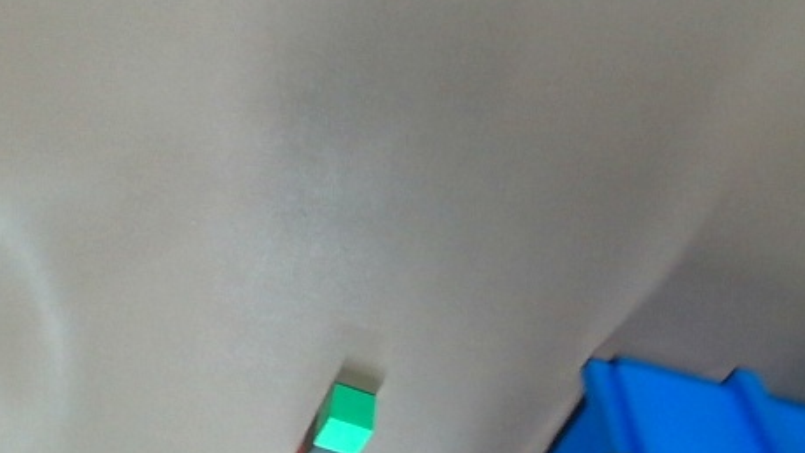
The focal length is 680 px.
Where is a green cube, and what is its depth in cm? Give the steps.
Pixel: (345, 418)
Edges: (336, 450), (356, 389)
Size in the image = √((356 - 336)² + (450 - 389)²) = 64 px
True size ≈ 4.8 cm
Distance from the camera = focal length × true size / size in the image = 680 × 4.8 / 64 = 51.0 cm
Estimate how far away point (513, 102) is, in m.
0.40
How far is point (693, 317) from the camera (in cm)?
50.4
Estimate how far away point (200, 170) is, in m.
0.42
